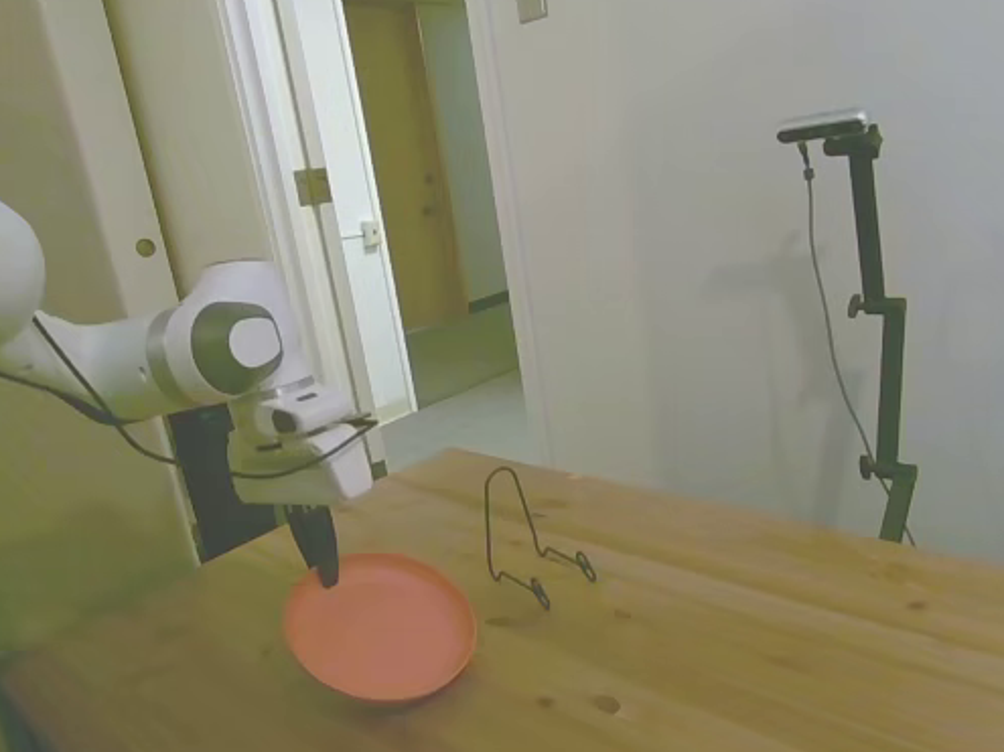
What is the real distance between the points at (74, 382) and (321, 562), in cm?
29.7
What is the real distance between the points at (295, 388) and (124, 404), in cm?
15.1
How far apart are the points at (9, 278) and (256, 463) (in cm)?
38.0
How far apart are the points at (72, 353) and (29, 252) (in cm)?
19.3
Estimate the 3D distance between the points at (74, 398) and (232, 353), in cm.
14.6
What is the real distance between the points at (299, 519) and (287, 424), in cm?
12.9
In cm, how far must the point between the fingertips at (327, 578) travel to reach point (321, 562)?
2.9
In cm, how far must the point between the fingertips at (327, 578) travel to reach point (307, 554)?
3.5
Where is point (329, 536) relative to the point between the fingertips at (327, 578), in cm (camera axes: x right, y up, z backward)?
0.6, 4.9, 1.2
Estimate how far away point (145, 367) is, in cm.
68.9
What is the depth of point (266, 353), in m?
0.74
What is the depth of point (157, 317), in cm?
70.7
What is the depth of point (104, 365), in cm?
70.0
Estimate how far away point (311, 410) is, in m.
0.76
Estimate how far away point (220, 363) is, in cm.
68.9
